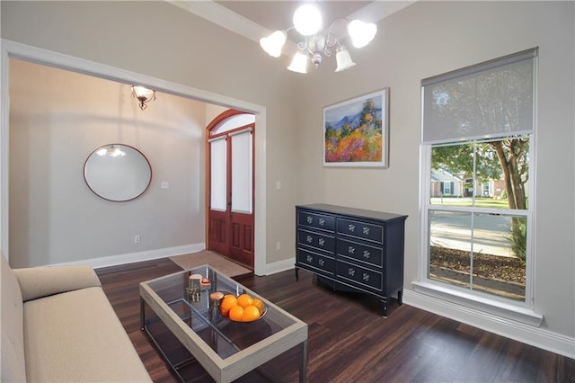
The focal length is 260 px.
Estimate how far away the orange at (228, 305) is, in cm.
170.5
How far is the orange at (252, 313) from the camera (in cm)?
161.8
